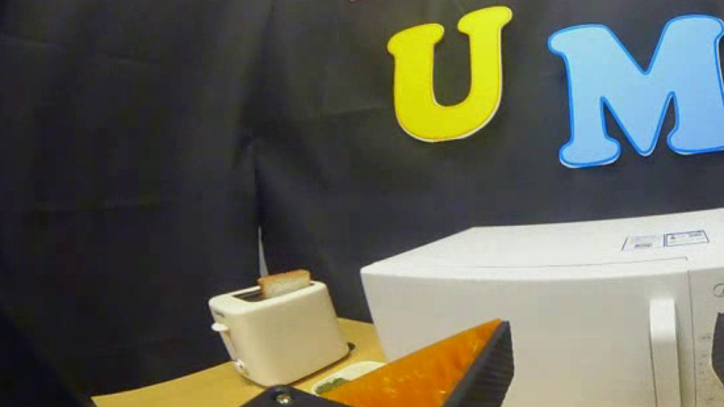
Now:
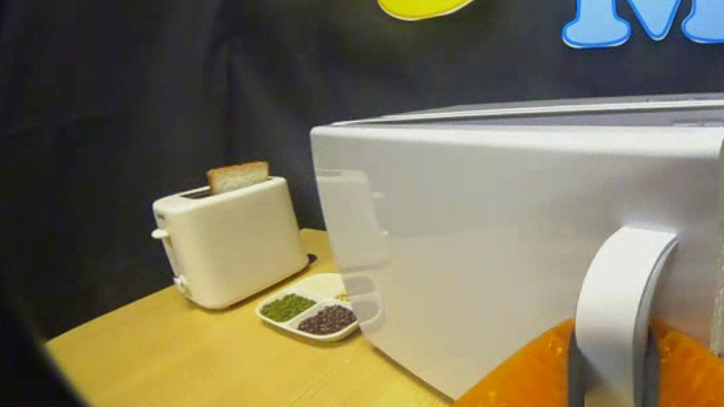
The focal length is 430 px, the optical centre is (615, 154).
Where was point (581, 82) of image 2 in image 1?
[580, 198]
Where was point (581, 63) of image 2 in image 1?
[579, 180]
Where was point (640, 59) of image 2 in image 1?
[631, 174]
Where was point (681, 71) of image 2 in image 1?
[669, 182]
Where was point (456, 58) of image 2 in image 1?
[471, 174]
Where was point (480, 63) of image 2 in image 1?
[492, 179]
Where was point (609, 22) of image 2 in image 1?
[600, 142]
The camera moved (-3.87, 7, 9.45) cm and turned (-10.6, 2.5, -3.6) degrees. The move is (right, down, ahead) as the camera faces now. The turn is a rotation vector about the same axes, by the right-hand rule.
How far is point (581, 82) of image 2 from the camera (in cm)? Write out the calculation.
Same point in image 1: (580, 198)
Lens distortion: too large to triangulate
Depth: about 69.7 cm
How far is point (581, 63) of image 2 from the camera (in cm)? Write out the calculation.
Same point in image 1: (579, 180)
Lens distortion: too large to triangulate
Depth: about 69.4 cm
